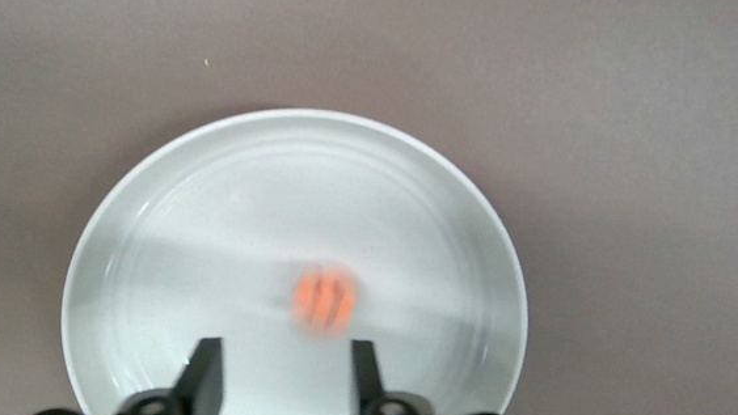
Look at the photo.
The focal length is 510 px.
> What lateral and vertical jog brings the TCP onto the line toward the beige plate at (163, 224), in inches?
left: 2.3 and up: 1.4
> Tell me how much farther the gripper must advance to line up with the beige plate at (163, 224). [inches] Leave out the unit.
2.4
